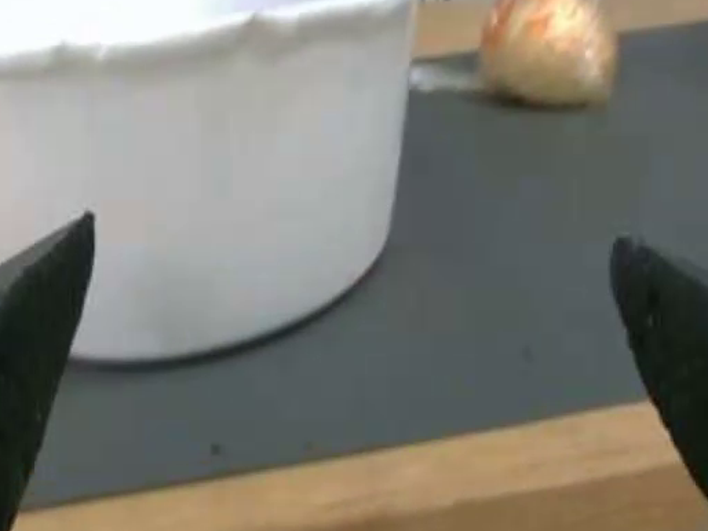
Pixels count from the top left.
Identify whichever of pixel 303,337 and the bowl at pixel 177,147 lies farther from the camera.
pixel 303,337
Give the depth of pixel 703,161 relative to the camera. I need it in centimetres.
35.3 centimetres
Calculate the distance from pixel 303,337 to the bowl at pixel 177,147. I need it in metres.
0.077 metres
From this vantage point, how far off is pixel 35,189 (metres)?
0.207 metres
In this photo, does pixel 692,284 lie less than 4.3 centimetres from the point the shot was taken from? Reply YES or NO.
NO
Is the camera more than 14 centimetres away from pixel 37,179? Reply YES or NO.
YES
